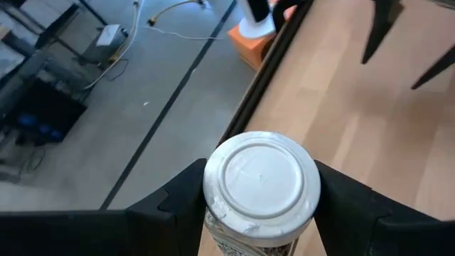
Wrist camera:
> In this picture, how far from the camera is the white-lidded spice jar located at 261,186? [centimeters] No need to be exact.
9 cm
